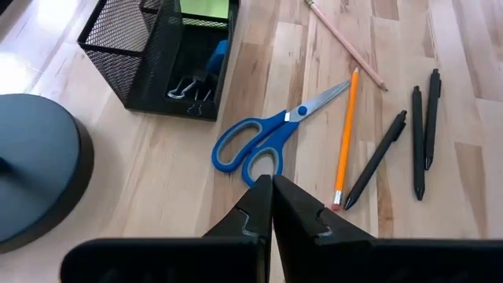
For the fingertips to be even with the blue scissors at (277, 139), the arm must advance 162 millimetres.
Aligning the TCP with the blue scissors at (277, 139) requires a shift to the right.
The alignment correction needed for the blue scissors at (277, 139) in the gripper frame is 15 millimetres right and 34 millimetres down.
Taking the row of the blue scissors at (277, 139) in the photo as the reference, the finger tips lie below it.
